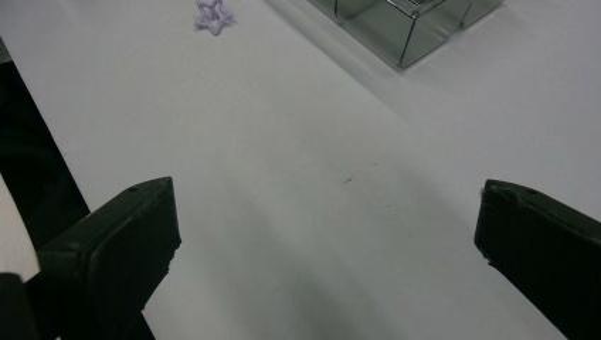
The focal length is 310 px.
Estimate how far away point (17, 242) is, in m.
0.167
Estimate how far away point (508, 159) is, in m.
0.175
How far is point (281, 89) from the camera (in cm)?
20.2
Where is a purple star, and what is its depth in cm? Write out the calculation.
Position in the image: (216, 17)
Opposite edges: (200, 16), (230, 18)
Size in pixels = sqrt((230 - 200)**2 + (18 - 16)**2) = 30 px
True size ~ 2.3 cm
Depth = focal length * true size / size in pixels = 310 * 2.3 / 30 = 23.8 cm
